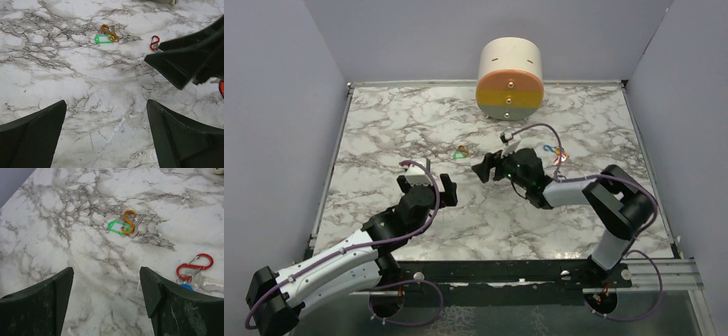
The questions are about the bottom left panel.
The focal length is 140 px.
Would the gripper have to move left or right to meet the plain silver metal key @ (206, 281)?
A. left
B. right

B

